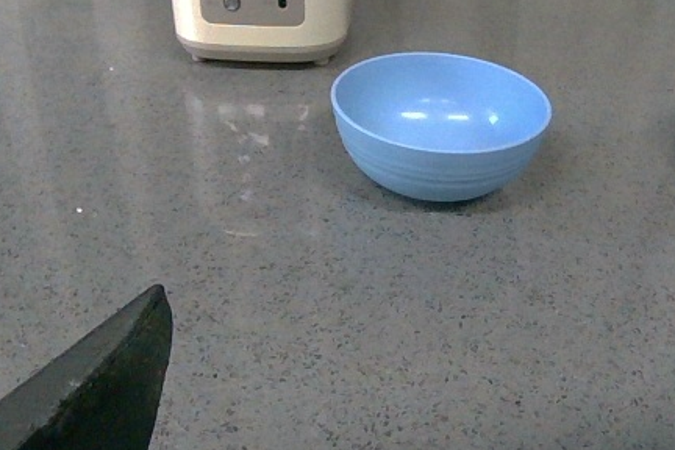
For the fingertips to be even with the blue bowl at <441, 128>, the arm must advance 32.7 cm.
Measured sideways from the fingers, the position of the blue bowl at <441, 128> is 4.5 cm to the right.
